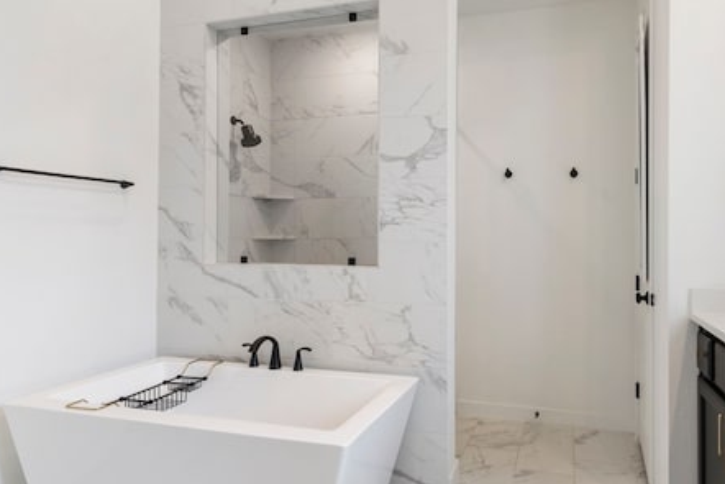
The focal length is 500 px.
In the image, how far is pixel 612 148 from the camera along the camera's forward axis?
297cm

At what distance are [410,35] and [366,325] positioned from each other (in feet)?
4.69

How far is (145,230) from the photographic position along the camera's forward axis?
2.93 m

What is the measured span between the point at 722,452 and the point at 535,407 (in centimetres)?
168

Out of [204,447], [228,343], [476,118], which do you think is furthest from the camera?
[476,118]

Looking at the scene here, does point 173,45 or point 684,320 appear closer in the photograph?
point 684,320

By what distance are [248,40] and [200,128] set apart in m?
0.58

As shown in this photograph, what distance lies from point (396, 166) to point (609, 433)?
7.00 ft

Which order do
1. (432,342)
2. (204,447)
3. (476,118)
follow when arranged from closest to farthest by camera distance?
(204,447) < (432,342) < (476,118)

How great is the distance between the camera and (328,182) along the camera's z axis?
285 cm

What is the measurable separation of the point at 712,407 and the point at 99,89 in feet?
10.0

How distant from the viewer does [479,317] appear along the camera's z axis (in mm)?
3315

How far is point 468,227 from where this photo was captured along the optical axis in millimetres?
3348

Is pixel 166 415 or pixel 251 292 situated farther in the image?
pixel 251 292

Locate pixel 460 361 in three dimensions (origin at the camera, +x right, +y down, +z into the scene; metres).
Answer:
(0.69, 0.83, 3.36)

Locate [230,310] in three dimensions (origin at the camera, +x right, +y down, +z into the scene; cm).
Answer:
(-70, 38, 280)

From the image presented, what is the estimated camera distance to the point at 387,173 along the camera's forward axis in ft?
8.06

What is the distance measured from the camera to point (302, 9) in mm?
2687

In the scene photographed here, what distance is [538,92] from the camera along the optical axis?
3.16 meters

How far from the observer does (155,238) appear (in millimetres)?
2980

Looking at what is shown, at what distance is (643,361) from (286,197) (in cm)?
223

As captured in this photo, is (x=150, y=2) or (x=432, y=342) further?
(x=150, y=2)

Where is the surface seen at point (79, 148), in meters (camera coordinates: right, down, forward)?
(-1.32, -0.44, 2.57)
